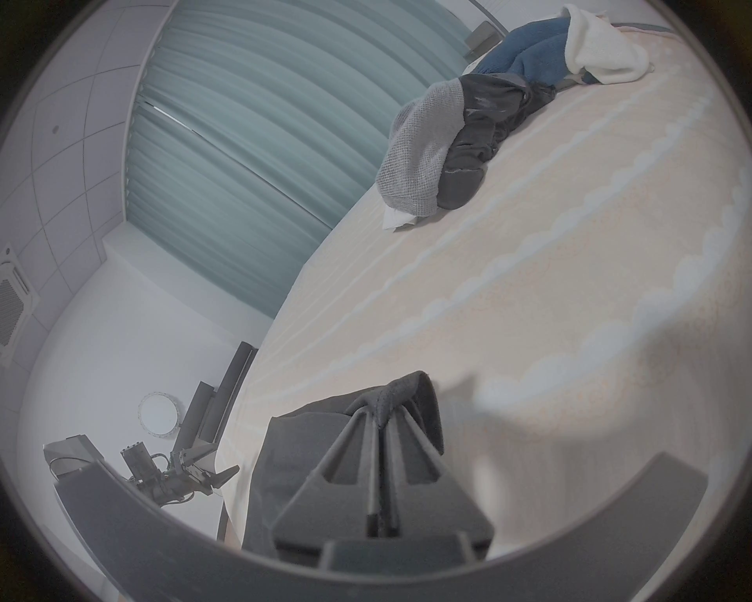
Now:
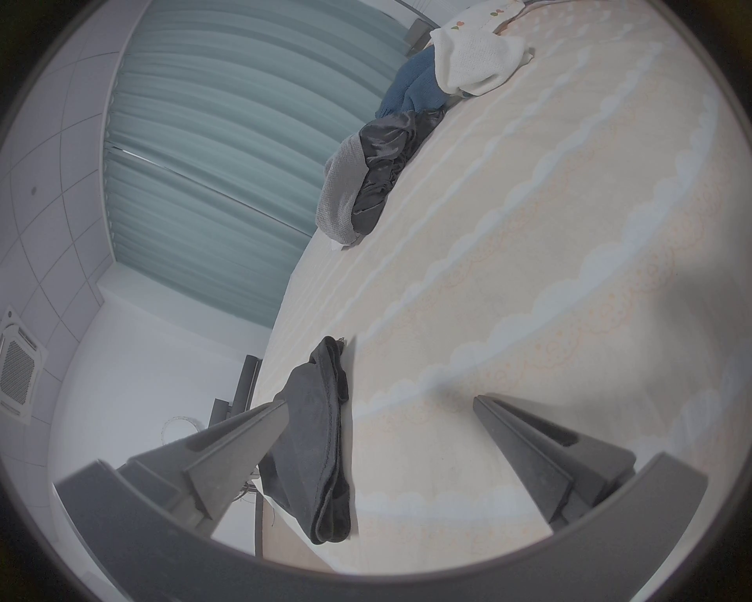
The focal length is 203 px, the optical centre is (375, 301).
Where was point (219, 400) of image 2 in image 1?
[204, 383]
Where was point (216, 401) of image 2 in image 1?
[201, 384]
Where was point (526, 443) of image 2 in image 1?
on the gripper
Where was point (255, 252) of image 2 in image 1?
[270, 236]
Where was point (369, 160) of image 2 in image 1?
[468, 113]
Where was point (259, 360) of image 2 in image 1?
[253, 349]
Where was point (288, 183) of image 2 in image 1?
[319, 167]
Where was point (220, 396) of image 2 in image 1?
[206, 379]
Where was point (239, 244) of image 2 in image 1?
[254, 224]
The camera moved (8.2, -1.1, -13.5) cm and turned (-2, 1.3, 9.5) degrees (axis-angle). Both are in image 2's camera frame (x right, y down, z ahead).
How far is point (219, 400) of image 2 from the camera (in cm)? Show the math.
In image 1: (204, 383)
Lens distortion: too large to triangulate
Estimated depth ≈ 178.3 cm
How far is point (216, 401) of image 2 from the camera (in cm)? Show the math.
In image 1: (201, 384)
Lens distortion: too large to triangulate
Estimated depth ≈ 176.0 cm
